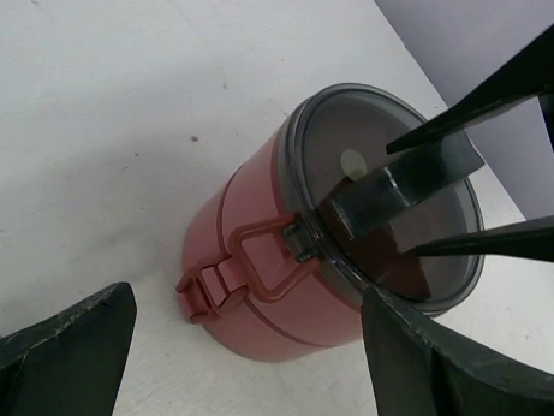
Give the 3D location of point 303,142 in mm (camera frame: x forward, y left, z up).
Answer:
(242, -13, 33)

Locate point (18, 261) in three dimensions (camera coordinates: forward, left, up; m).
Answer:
(0.288, 0.162, -0.033)

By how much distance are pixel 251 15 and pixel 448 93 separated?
1.071 feet

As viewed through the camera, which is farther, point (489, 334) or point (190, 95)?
point (489, 334)

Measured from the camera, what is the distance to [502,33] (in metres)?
0.62

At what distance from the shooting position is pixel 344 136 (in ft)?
0.86

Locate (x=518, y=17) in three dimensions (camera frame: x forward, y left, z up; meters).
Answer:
(0.605, -0.298, 0.235)

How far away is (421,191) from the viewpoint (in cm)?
22.8

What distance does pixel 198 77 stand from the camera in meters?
0.43

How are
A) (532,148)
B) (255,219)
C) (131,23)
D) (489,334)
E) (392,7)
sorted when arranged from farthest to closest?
(392,7)
(532,148)
(489,334)
(131,23)
(255,219)

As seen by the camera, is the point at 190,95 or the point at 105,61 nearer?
the point at 105,61

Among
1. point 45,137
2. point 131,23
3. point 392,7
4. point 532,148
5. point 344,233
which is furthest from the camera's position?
point 392,7

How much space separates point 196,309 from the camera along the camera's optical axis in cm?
31.4

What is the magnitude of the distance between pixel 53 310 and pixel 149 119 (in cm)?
17.3

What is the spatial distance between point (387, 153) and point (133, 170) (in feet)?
0.65

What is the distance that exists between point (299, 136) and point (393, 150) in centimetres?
4.9

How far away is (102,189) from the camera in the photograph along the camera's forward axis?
338 mm

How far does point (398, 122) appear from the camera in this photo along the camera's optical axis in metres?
0.29

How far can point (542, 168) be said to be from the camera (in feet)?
2.11

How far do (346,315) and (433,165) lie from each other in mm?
89

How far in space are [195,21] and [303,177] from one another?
298 mm

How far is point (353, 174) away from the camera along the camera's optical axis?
0.25 meters

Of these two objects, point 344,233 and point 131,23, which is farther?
point 131,23
